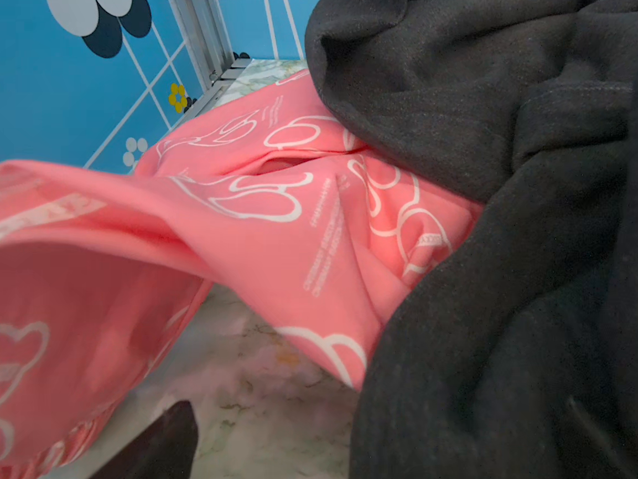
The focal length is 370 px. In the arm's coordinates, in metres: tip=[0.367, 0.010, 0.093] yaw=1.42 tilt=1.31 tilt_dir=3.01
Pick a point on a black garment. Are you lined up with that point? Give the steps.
Black garment: at (539, 186)
Where the gripper would land, going straight down: (371, 421)
Gap right in the picture ≈ 0.061 m
Gap up in the picture ≈ 0.068 m
Picture right, in the arm's axes = (cos(yaw), sin(yaw)) = (cos(1.42), sin(1.42)) = (0.150, 0.989)
Picture up, in the arm's axes = (-sin(yaw), cos(yaw)) = (-0.989, 0.150)
Move = gap right × picture right + gap up × picture up = 0.061 × (0.150, 0.989) + 0.068 × (-0.989, 0.150) = (-0.058, 0.071) m
Goal = tip + move = (0.367, 0.010) + (-0.058, 0.071) = (0.309, 0.081) m
Distance to move = √((-0.058)² + 0.071²) = 0.092 m
Lined up (within 0.02 m)? 0.092 ≥ 0.02, so no
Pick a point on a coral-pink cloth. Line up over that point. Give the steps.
Coral-pink cloth: at (51, 253)
Where the gripper would land, going straight down: (371, 421)
Gap right in the picture ≈ -0.077 m
Gap up in the picture ≈ 0.025 m
Picture right, in the arm's axes = (cos(yaw), sin(yaw)) = (cos(1.42), sin(1.42)) = (0.150, 0.989)
Picture up, in the arm's axes = (-sin(yaw), cos(yaw)) = (-0.989, 0.150)
Move = gap right × picture right + gap up × picture up = -0.077 × (0.150, 0.989) + 0.025 × (-0.989, 0.150) = (-0.036, -0.072) m
Goal = tip + move = (0.367, 0.010) + (-0.036, -0.072) = (0.331, -0.062) m
Distance to move = √((-0.036)² + (-0.072)²) = 0.080 m
Lined up before moving (within 0.02 m)? 0.080 ≥ 0.02, so no
